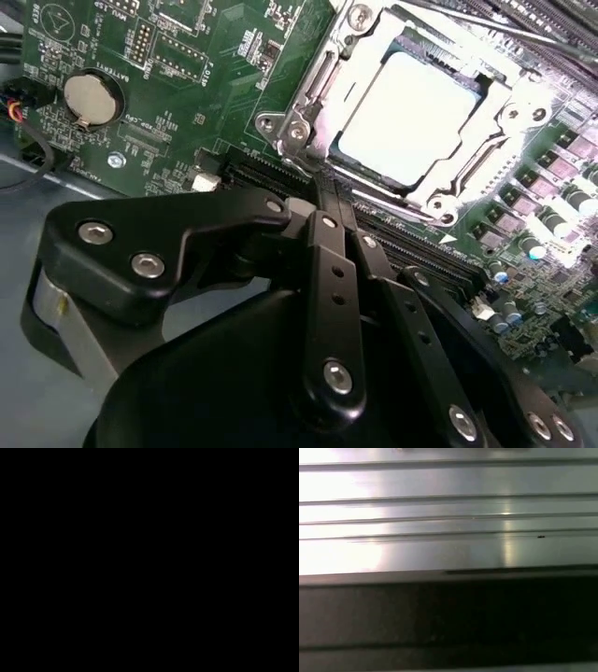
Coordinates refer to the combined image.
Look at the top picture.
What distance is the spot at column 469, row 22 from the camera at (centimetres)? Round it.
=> 13 cm
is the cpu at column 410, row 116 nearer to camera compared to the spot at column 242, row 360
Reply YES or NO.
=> NO
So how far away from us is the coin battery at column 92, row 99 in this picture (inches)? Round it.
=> 6 in
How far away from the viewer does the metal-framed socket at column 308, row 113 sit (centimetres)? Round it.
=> 15 cm
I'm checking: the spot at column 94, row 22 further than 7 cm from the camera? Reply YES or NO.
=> YES
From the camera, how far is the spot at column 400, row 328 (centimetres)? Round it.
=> 8 cm
